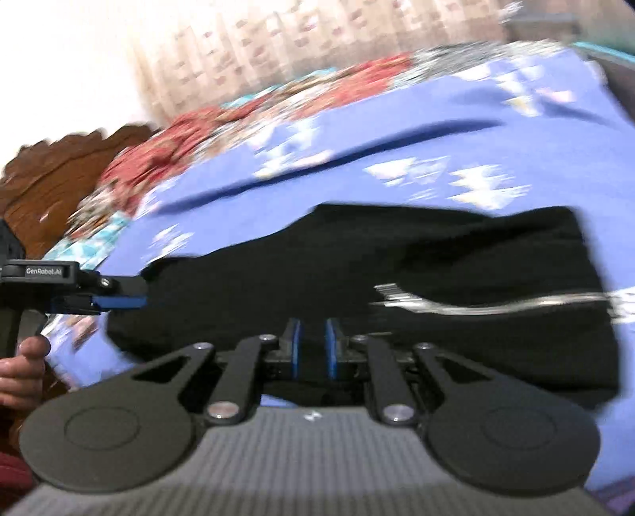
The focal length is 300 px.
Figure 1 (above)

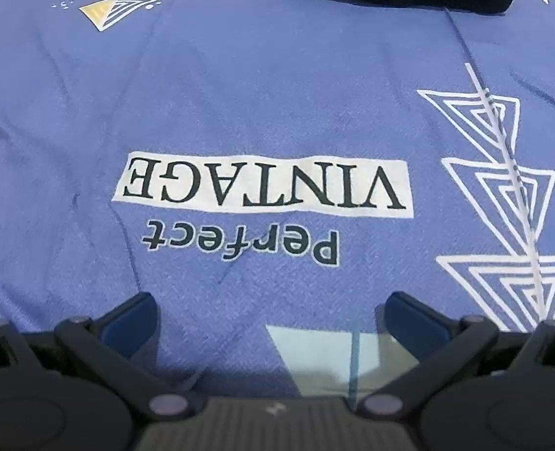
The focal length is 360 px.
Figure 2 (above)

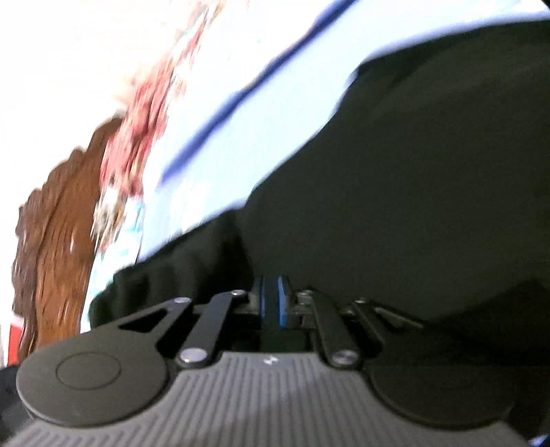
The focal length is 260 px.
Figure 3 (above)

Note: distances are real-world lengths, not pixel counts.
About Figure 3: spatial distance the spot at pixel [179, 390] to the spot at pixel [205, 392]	0.6 centimeters.
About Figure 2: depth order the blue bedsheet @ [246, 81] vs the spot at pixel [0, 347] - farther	The blue bedsheet @ [246, 81].
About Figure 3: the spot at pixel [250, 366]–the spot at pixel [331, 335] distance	2.5 centimeters.
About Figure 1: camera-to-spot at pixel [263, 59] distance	107.9 centimeters.
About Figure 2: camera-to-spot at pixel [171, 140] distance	20.4 centimeters.
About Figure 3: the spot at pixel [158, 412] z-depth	3.8 centimeters.
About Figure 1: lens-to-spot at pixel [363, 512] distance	3.3 centimeters.
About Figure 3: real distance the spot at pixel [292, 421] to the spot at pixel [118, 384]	4.0 centimeters.
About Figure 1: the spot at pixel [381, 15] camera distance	86.5 centimeters.
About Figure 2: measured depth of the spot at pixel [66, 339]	7.9 centimeters.
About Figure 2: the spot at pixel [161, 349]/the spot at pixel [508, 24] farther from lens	The spot at pixel [508, 24].
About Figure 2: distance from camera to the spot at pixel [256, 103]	21.4 centimeters.
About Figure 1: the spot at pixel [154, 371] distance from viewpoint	7.2 centimeters.
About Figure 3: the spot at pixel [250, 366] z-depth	5.6 centimeters.
